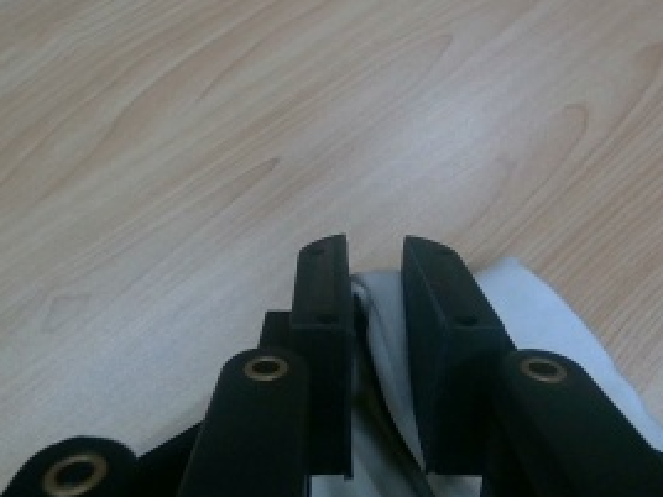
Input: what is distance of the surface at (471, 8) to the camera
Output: Approximately 245 millimeters.
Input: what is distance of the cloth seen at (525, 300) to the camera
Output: Approximately 176 millimeters.
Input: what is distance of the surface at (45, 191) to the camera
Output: Approximately 222 millimeters.
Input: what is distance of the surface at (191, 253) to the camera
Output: Approximately 210 millimeters.
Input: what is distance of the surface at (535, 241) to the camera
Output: Approximately 207 millimeters.
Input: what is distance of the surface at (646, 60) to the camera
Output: Approximately 233 millimeters.
